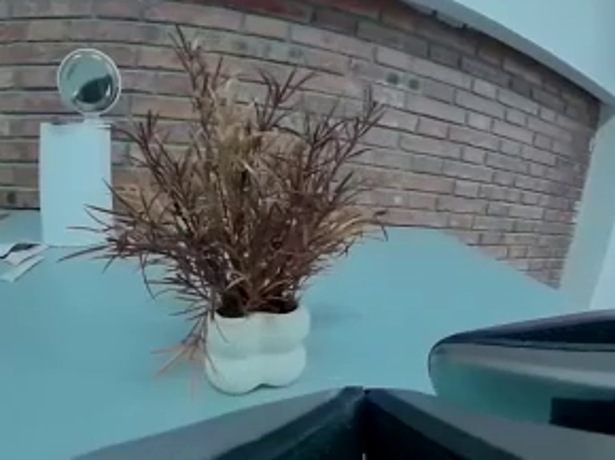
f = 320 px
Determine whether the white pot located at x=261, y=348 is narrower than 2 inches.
no
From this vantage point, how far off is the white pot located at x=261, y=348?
9.7 inches
